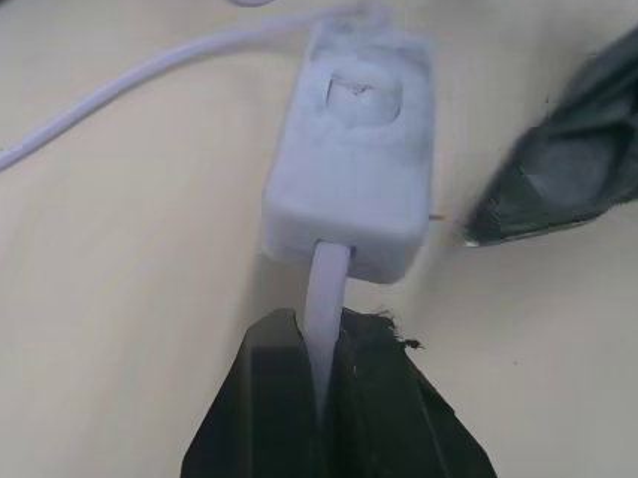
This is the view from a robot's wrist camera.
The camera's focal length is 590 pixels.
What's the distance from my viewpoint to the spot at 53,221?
7.6 inches
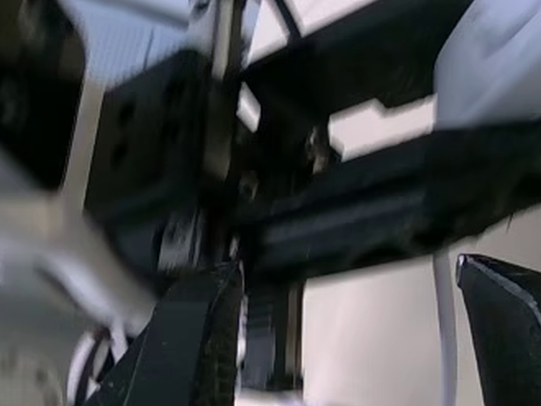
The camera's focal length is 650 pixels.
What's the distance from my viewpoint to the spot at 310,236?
5.1 inches
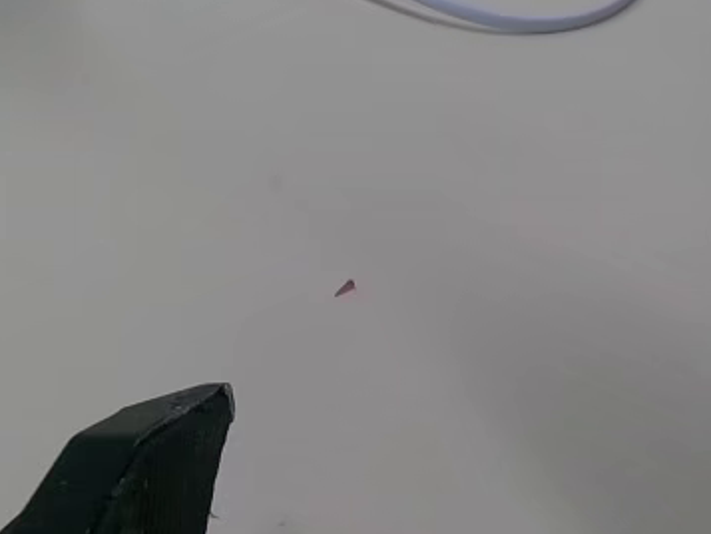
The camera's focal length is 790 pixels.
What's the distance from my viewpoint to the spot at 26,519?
2.6 inches
